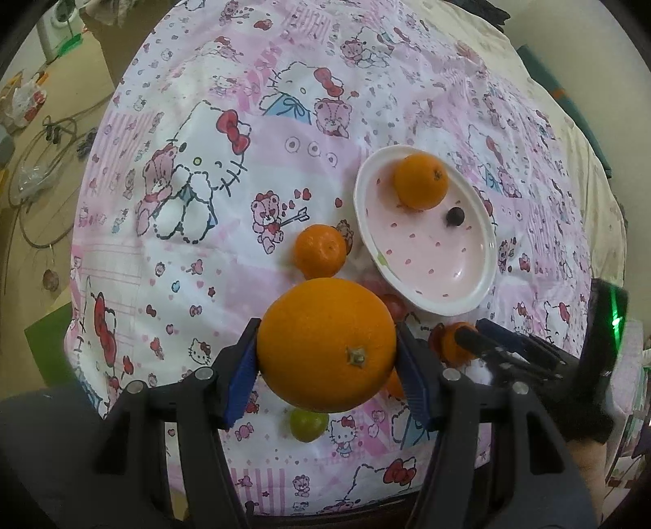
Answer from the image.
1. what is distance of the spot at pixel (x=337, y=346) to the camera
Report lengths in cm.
8.5
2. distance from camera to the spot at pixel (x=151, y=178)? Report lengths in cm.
16.9
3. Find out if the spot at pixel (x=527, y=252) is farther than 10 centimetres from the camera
yes
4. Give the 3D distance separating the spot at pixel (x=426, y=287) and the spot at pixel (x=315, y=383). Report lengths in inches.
7.6
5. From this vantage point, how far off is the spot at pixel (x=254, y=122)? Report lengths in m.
0.213
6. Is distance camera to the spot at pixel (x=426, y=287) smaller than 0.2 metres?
no
